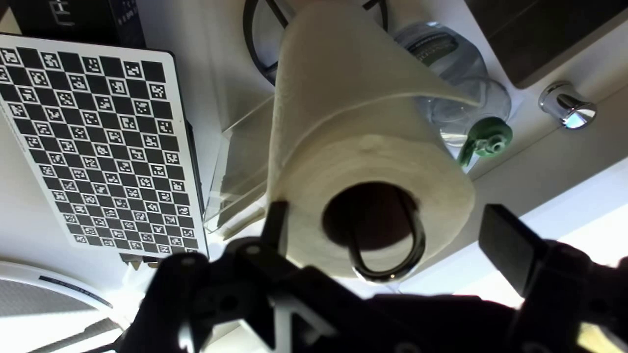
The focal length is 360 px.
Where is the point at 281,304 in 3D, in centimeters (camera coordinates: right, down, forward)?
(-0.9, 3.3, 9.3)

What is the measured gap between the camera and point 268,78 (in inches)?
16.90

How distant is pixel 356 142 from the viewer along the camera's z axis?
0.450 ft

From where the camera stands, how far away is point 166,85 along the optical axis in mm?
343

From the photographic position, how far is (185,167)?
40.3 cm

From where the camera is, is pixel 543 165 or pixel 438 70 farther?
pixel 543 165

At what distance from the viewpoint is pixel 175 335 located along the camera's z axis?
8.0 cm

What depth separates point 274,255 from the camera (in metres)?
0.11

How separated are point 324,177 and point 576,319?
0.297ft

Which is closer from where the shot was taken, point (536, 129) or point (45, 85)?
point (45, 85)

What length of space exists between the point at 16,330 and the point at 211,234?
1.999ft

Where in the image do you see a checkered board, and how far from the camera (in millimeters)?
(97, 147), 398 millimeters

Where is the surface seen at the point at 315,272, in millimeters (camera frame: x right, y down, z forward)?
(0, 25, 96)

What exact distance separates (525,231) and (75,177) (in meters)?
0.47

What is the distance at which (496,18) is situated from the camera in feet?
1.45

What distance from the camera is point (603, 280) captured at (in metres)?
0.11

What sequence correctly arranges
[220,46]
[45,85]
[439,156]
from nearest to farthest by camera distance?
[439,156], [45,85], [220,46]

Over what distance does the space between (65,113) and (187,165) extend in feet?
0.43
